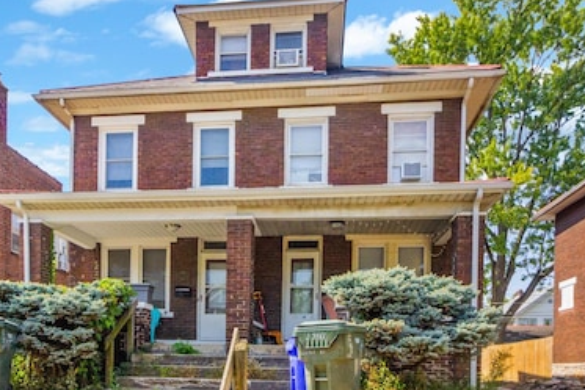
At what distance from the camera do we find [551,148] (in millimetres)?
24000

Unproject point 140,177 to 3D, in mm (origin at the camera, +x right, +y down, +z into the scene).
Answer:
(-3573, -404, 13681)

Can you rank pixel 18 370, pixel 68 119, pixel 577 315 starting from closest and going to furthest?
pixel 18 370 < pixel 68 119 < pixel 577 315

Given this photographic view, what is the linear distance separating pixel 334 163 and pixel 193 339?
17.6ft

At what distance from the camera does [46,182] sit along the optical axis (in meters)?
22.3

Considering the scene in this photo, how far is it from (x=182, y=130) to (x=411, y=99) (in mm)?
5240

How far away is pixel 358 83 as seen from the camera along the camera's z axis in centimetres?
1308

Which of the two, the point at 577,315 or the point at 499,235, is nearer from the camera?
the point at 577,315

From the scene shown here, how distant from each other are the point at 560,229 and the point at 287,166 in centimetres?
1071

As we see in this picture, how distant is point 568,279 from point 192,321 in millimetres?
11337

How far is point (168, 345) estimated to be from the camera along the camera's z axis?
11.5 metres

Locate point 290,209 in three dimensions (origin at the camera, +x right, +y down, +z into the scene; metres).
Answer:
(-0.04, 0.29, 11.77)

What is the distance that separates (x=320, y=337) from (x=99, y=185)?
8.01 m

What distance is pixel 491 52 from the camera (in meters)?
23.6

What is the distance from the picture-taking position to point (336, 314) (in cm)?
1144

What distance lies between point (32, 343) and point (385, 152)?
8228 mm

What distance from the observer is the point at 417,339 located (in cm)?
888

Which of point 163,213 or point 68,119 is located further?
point 68,119

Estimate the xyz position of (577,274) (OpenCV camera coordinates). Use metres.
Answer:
(8.11, 2.30, 17.38)

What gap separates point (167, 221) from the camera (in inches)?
481

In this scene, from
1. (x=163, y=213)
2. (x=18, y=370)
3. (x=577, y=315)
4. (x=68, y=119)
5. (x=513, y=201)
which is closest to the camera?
(x=18, y=370)

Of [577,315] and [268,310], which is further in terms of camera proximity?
[577,315]

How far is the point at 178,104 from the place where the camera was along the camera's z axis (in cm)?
1366
